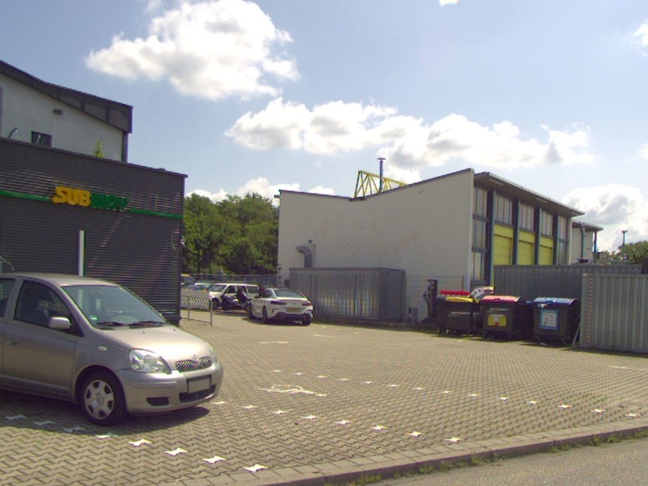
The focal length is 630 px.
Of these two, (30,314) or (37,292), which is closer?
(30,314)

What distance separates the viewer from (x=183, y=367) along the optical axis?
6.70 meters

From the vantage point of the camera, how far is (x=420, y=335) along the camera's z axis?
19452 millimetres

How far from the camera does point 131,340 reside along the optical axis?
21.3 ft

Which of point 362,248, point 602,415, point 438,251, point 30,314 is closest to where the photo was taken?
point 30,314

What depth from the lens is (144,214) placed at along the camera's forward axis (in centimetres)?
1959

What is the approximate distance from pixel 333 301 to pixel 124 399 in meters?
22.1

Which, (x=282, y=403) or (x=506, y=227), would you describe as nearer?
(x=282, y=403)

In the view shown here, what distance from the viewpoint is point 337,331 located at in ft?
63.8

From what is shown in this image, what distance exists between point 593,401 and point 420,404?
2.75 metres

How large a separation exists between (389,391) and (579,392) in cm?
311

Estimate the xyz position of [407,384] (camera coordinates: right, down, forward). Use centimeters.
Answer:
(127, 208, 941)

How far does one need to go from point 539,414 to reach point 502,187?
2363 centimetres

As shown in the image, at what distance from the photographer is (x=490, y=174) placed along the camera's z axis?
27.8m

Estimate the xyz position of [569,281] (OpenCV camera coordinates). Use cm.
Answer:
(857, 131, 2201)

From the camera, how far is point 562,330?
19418mm

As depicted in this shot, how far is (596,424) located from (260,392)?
4.20 metres

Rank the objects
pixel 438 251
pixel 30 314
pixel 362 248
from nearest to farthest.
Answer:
pixel 30 314, pixel 438 251, pixel 362 248

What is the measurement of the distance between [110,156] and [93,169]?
75cm

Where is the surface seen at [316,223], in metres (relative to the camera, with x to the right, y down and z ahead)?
(-0.39, -0.93, 31.88)

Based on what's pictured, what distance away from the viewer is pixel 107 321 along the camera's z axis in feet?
21.8

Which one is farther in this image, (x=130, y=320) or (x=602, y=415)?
(x=602, y=415)

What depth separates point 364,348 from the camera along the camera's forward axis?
14766mm
